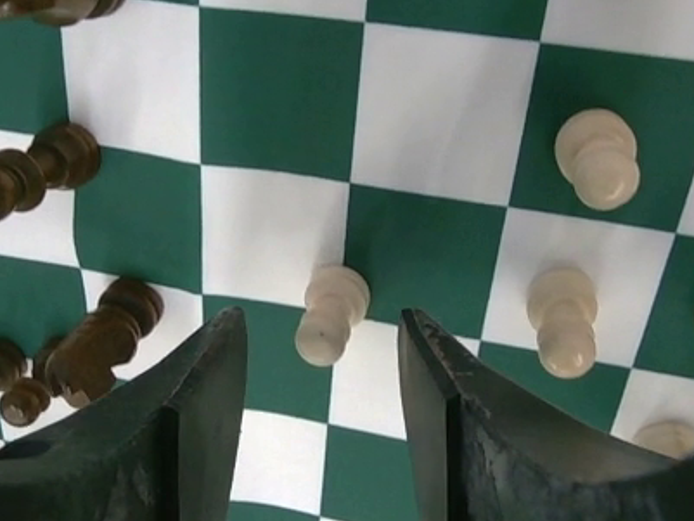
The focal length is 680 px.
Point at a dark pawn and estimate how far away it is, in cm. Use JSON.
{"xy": [63, 154], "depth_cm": 16.4}
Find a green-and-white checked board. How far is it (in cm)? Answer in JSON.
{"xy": [343, 66], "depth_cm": 15.1}
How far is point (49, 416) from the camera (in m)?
0.218
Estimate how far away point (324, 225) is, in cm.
16.8
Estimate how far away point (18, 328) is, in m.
0.206
